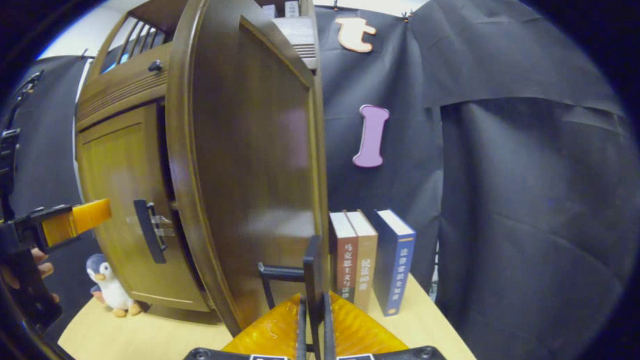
the depth at point (355, 214) (millimeters)? A rough figure will do. 579 mm
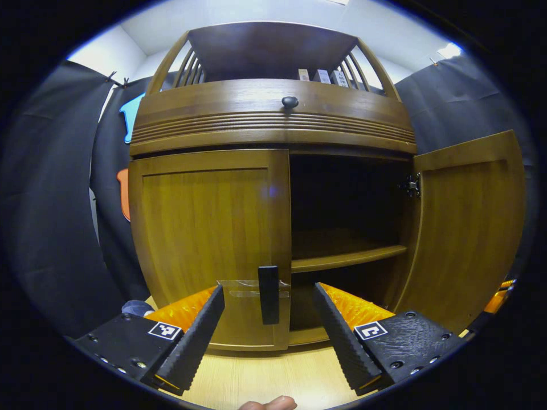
the depth at point (375, 300) (millimeters)? A rough figure will do. 388 mm
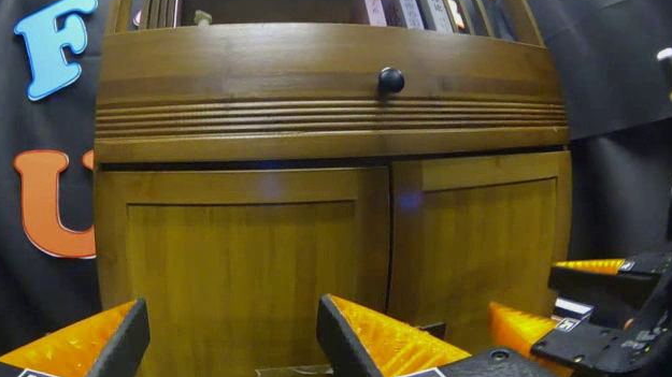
the depth at point (282, 26) (millimeters)? A rough figure will do. 284 mm
